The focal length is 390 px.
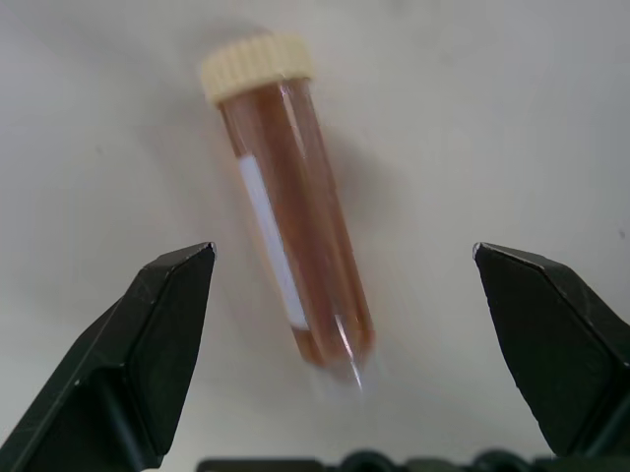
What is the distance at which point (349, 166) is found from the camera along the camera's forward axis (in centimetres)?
14.3

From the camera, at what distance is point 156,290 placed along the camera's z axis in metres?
0.07

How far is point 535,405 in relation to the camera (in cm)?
7.8

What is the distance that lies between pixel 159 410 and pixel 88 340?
1.7 centimetres

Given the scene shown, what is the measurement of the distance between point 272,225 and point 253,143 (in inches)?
1.04

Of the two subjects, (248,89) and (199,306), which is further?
(248,89)

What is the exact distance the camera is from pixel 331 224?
0.13m

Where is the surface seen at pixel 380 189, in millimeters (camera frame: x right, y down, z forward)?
(25, -18, 145)

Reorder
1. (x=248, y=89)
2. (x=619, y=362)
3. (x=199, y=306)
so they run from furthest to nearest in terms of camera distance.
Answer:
(x=248, y=89), (x=199, y=306), (x=619, y=362)

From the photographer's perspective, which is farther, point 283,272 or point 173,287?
point 283,272

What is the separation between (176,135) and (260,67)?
40 mm

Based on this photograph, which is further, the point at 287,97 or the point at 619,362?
the point at 287,97

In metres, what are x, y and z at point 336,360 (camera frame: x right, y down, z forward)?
(0.007, 0.043, 0.135)

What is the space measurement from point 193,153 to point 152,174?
0.62 inches

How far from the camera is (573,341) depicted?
67 mm

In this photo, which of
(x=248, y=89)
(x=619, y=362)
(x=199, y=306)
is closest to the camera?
(x=619, y=362)

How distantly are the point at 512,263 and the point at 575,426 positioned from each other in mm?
33

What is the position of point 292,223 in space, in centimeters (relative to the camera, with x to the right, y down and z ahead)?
(-0.7, -0.4, 12.3)

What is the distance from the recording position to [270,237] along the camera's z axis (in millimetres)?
127

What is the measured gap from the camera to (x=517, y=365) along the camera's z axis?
0.276ft

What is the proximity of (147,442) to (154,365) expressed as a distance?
13 mm

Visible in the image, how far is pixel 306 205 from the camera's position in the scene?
122 mm

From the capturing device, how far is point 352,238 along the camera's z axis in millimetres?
147
